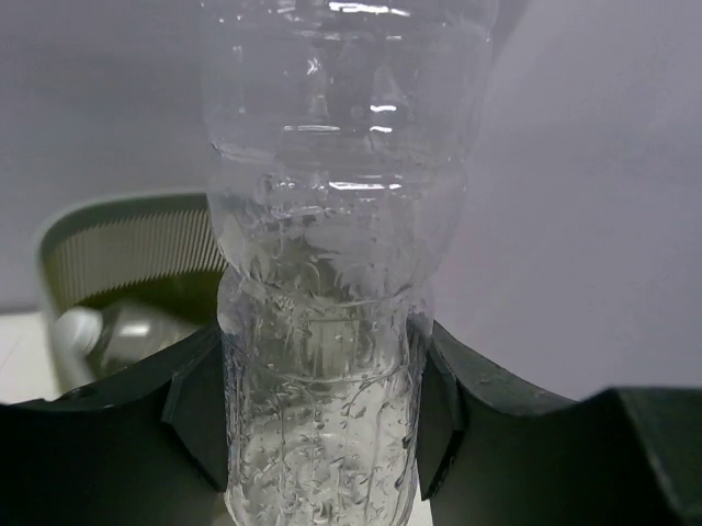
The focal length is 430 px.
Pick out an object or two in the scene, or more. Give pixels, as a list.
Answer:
- upright clear bottle [330,219]

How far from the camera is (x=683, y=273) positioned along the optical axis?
463 millimetres

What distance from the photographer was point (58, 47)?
0.40 m

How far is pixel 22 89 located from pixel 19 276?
10.08 inches

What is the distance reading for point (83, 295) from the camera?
1.330 ft

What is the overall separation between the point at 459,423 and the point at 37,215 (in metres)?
0.58

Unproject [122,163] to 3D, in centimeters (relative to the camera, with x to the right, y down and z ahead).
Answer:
(-25.8, -12.1, 50.0)

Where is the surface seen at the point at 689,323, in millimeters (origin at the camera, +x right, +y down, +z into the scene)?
(376, 61, 462)

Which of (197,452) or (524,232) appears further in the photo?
(524,232)

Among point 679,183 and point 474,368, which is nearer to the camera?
point 474,368

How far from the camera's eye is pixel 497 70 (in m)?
0.63

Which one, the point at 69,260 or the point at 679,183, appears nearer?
the point at 69,260

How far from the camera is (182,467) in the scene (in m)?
0.09

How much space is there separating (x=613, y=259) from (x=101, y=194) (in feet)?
2.05

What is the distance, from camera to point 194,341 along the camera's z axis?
107mm

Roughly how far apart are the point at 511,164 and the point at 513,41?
172mm

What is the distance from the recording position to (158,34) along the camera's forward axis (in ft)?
1.39

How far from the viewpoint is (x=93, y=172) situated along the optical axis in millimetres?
493
